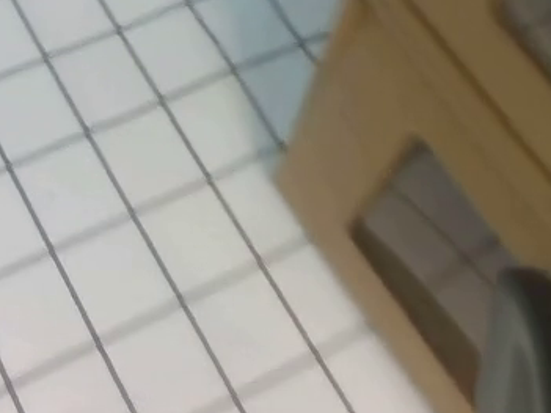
the spot at pixel 550,245 z distance from camera: 11.7 inches
distance camera to the spot at pixel 7,383: 15.4 inches
proximity winner the spot at pixel 379,292 vs the spot at pixel 506,18: the spot at pixel 506,18
the spot at pixel 452,339 depth from viewpoint: 14.8 inches
the spot at pixel 291,90 depth: 18.8 inches
the spot at pixel 311,225 observed depth: 17.0 inches
